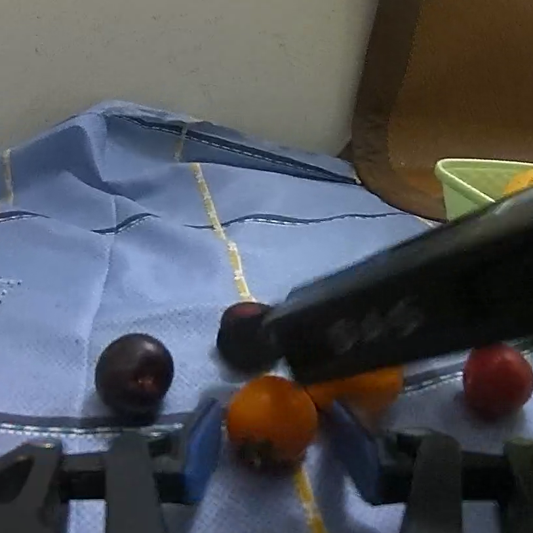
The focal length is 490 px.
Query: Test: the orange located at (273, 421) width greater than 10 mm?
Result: Yep
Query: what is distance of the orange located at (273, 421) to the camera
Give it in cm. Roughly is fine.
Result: The camera is 14 cm from the orange located at (273, 421).
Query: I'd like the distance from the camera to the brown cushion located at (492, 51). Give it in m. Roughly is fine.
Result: Approximately 0.41 m.
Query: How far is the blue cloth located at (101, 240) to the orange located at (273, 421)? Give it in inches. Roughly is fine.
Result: roughly 7 in
